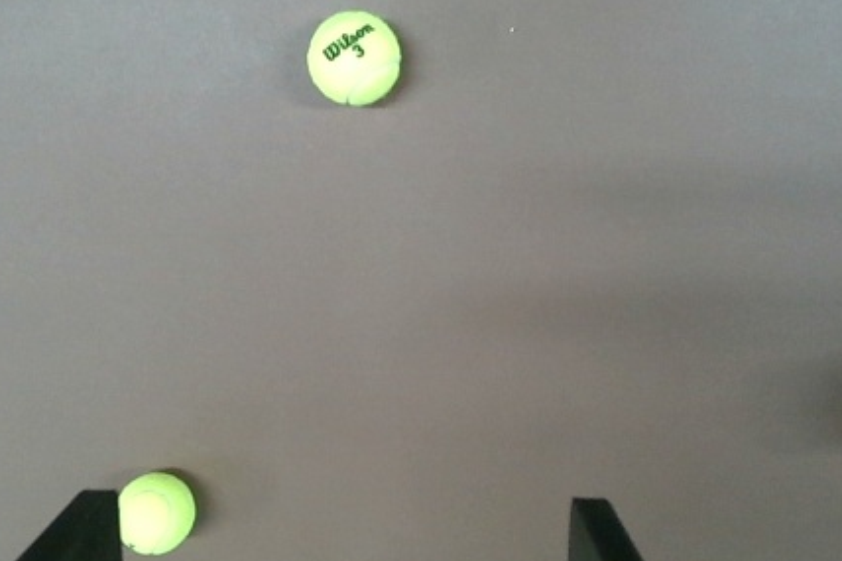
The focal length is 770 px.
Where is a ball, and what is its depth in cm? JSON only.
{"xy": [355, 48], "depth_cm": 54.1}
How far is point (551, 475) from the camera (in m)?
0.665
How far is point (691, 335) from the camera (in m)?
0.635
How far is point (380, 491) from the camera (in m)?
0.675
